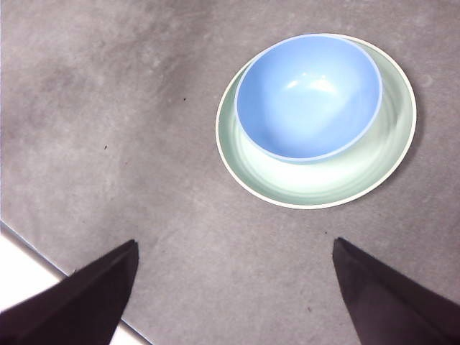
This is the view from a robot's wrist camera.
L/R of the bowl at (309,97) w.r.t. gripper: Right.
the plate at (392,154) side relative to gripper (left/right): Right.
gripper advance to level with the bowl: 0.27 m.
jaw tips to the plate forward along the approach axis: 0.19 m.
